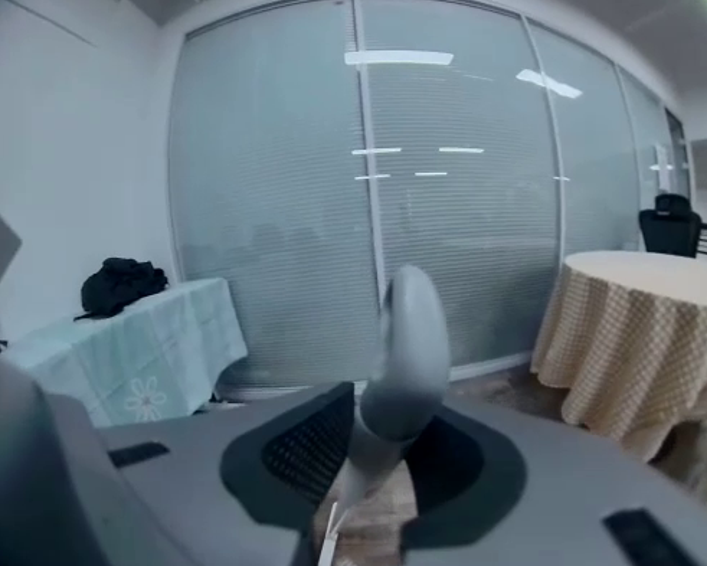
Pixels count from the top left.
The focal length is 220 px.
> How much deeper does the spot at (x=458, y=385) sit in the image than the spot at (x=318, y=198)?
By about 14.8 cm.
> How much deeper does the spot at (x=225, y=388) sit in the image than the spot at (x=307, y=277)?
By about 17.5 cm.
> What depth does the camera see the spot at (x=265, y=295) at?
105.9 cm from the camera.
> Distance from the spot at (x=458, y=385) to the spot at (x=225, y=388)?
140.7 cm or so.
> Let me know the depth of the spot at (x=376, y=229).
I'd say 96.2 cm.
